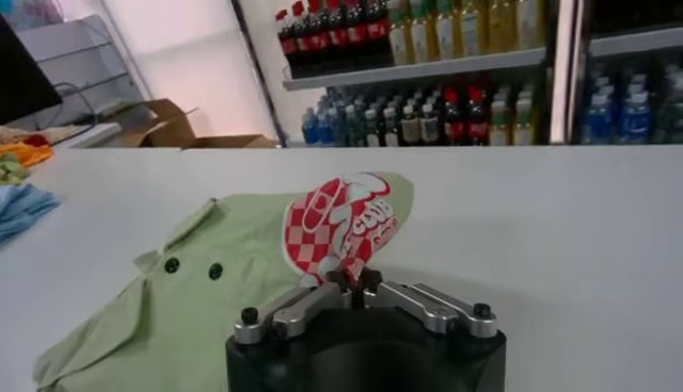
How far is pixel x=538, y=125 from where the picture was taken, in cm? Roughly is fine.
106 centimeters
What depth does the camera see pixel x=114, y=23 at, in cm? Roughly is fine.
251 centimeters
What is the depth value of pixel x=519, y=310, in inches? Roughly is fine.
9 inches
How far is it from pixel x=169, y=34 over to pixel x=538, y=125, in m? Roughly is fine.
2.32 meters
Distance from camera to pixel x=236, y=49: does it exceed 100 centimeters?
Yes
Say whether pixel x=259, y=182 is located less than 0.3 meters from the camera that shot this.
No
